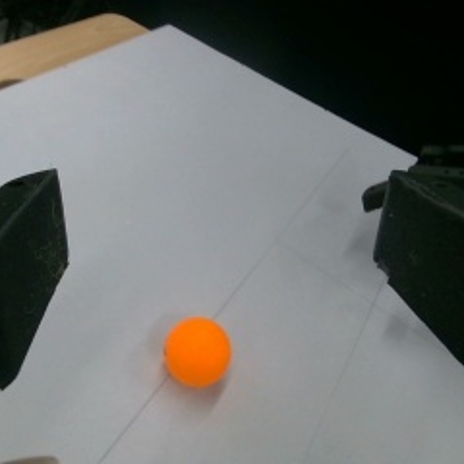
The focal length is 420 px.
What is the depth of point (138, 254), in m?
0.316
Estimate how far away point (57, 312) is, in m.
0.270
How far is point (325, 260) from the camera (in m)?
0.356
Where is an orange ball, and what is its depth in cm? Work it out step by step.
Position in the image: (196, 347)
Edge pixels: (198, 318), (198, 385)
Apparent size = 385 - 318 = 67 px
True size ≈ 3.8 cm
Depth = focal length × true size / apparent size = 420 × 3.8 / 67 = 23.8 cm
